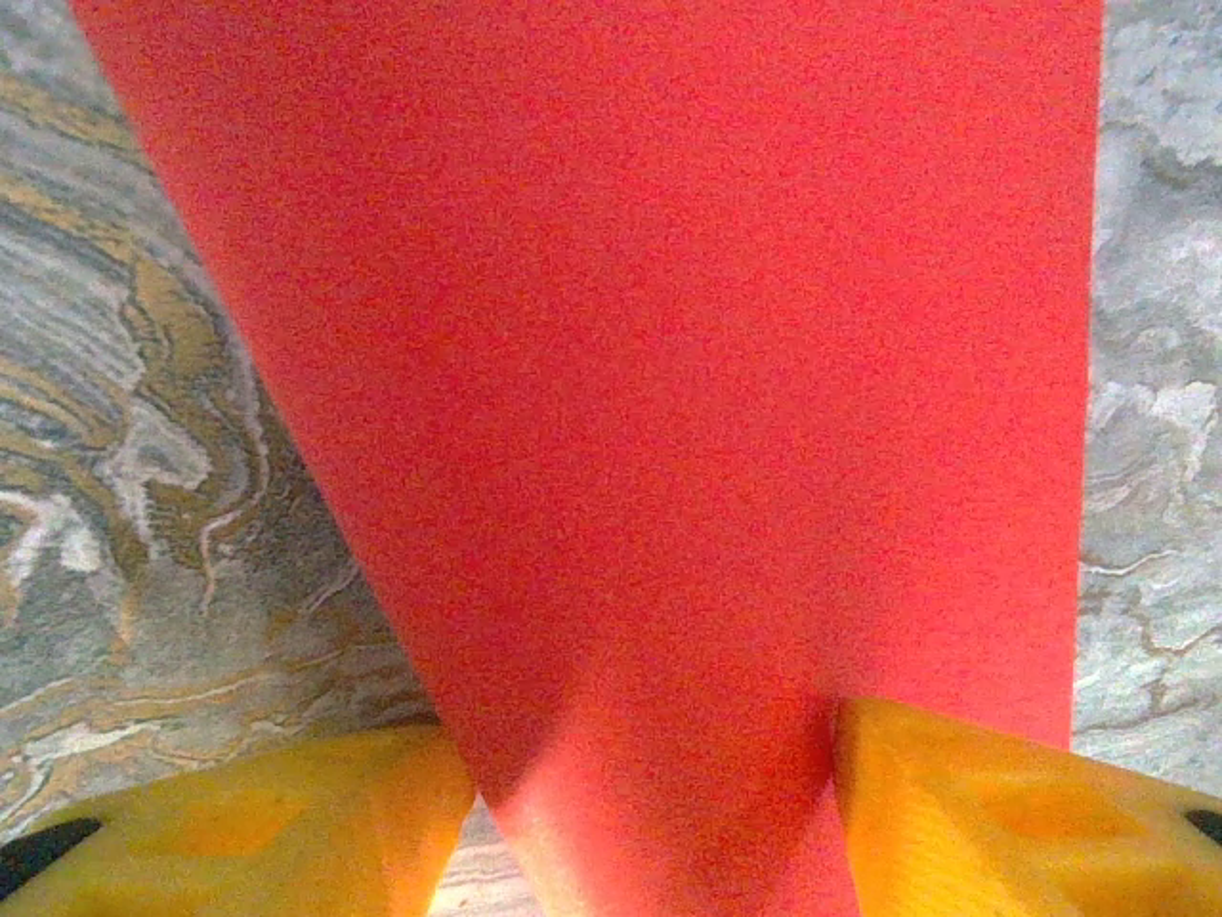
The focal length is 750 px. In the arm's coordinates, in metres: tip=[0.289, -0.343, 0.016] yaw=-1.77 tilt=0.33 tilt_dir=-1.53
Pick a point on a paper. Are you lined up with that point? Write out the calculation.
Paper: at (650, 344)
Where the gripper would land: (631, 741)
Gap right in the picture ≈ 0.002 m
Gap up in the picture ≈ 0.050 m
Picture right, in the arm's axes = (cos(yaw), sin(yaw)) = (cos(-1.77), sin(-1.77)) = (-0.198, -0.980)
Picture up, in the arm's axes = (-sin(yaw), cos(yaw)) = (0.980, -0.198)
Move = gap right × picture right + gap up × picture up = 0.002 × (-0.198, -0.980) + 0.050 × (0.980, -0.198) = (0.049, -0.012) m
Target = tip + move = (0.289, -0.343) + (0.049, -0.012) = (0.338, -0.355) m
Length of the move = √(0.049² + (-0.012)²) = 0.050 m
Lined up (within 0.02 m)? 0.050 ≥ 0.02, so no
